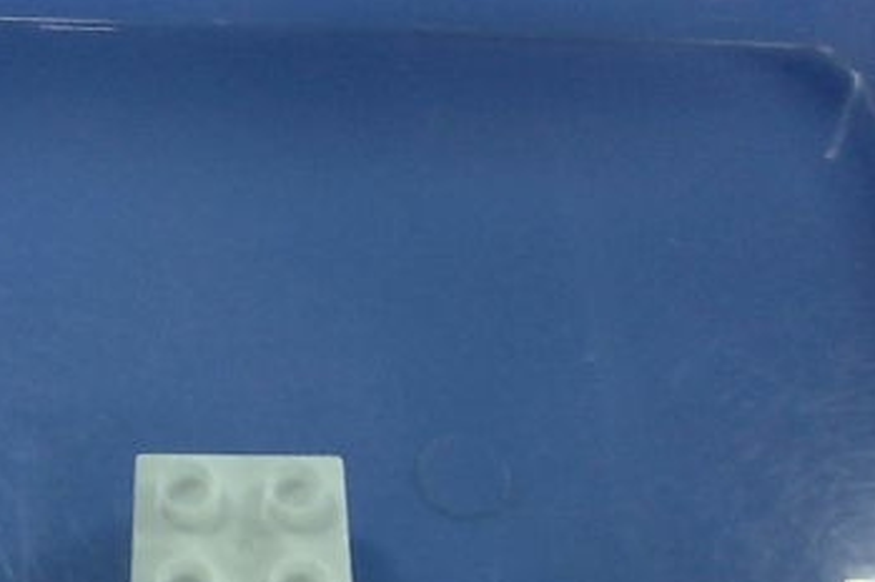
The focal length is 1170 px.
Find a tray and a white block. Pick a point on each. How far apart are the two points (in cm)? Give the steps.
Tray: at (630, 206), depth ≈ 23.9 cm
White block: at (239, 535), depth ≈ 17.2 cm
Gap in the image plane ≈ 9.9 cm
Depth gap = 23.9 − 17.2 = 6.7 cm
Distance = √(gap in the image plane² + depth gap²) = √(9.9² + 6.7²) = 12.0 cm
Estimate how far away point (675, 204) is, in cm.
24.0
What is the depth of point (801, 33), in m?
0.268
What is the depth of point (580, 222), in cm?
23.5
